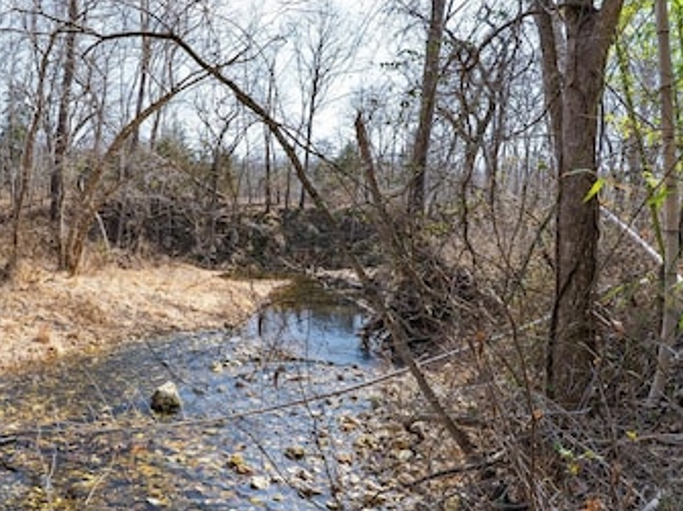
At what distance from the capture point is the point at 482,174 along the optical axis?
3.58 meters

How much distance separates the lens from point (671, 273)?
10.9ft

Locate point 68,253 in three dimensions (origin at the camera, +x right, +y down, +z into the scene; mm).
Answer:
(-5570, -45, 11919)

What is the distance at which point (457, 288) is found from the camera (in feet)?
11.0

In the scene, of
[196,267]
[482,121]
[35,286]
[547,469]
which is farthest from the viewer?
[196,267]

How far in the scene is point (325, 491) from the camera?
4469 millimetres

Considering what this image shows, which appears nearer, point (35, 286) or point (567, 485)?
point (567, 485)

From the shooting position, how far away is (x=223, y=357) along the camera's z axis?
27.3 feet

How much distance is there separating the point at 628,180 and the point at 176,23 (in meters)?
2.83

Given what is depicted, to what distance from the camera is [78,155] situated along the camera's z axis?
1348 centimetres

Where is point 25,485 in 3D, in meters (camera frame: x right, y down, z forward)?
(-2.38, 1.74, 4.32)

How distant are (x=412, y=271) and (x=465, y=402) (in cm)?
175

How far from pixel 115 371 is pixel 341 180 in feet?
17.9

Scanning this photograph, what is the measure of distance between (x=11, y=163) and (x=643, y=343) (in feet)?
79.2

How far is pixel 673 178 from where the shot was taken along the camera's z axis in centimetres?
255

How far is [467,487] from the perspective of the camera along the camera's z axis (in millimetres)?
2944

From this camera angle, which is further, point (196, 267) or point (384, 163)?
point (196, 267)

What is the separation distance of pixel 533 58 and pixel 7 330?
24.7 ft

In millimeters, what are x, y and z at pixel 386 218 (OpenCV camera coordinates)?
(169, -152, 2680)

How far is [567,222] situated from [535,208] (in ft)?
3.26

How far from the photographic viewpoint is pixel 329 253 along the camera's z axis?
13.2 feet

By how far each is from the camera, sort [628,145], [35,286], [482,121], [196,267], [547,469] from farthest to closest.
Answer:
[196,267] → [35,286] → [628,145] → [482,121] → [547,469]
